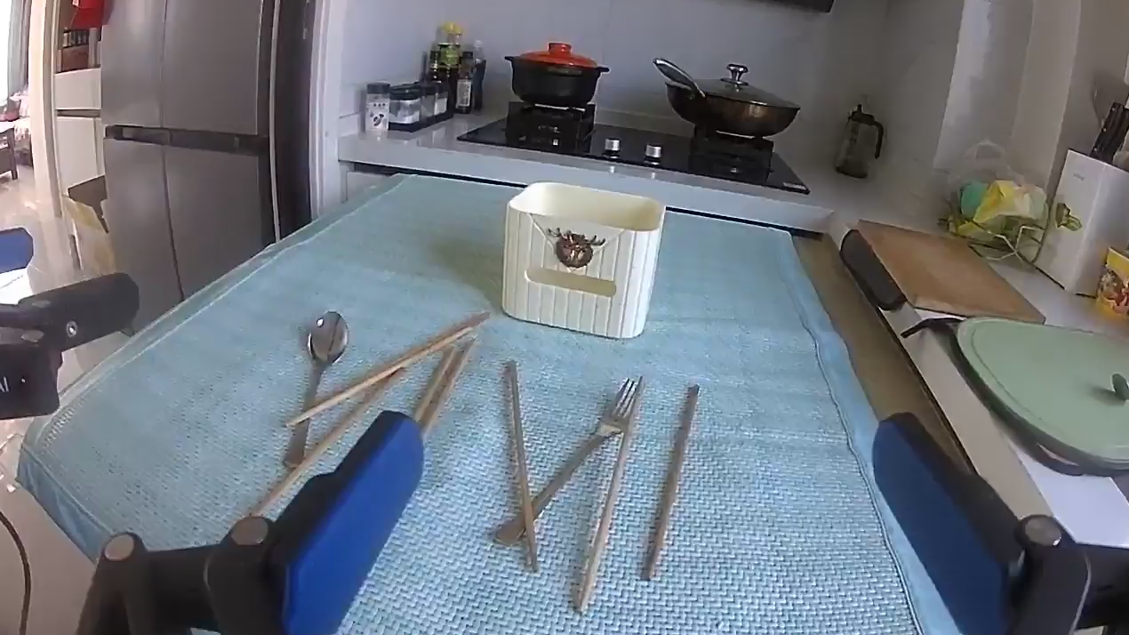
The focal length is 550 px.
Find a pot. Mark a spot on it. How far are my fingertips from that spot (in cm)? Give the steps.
Where the fingertips would meet: pixel (650, 403), depth ≈ 12.9 cm
Pot: pixel (731, 104), depth ≈ 113.0 cm
Forward = object depth − fingertip depth = 113.0 − 12.9 = 100.1 cm
Right of the fingertips ≈ 18.1 cm
Down from the fingertips ≈ -35.2 cm
Distance = √(forward² + right² + down²) = √(100.1² + 18.1² + (-35.2)²) = 107.6 cm
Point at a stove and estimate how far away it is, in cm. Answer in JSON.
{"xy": [572, 132], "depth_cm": 124.0}
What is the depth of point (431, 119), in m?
1.248
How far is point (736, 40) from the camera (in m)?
1.452
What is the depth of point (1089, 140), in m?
0.820
